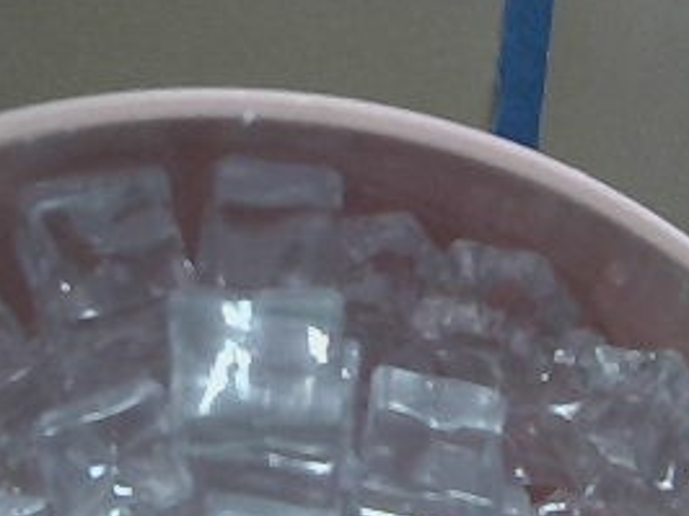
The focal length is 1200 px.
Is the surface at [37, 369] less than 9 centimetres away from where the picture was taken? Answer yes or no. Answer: no
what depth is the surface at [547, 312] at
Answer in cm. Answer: 19.2 centimetres
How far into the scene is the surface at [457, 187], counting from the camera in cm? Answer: 16.4 centimetres
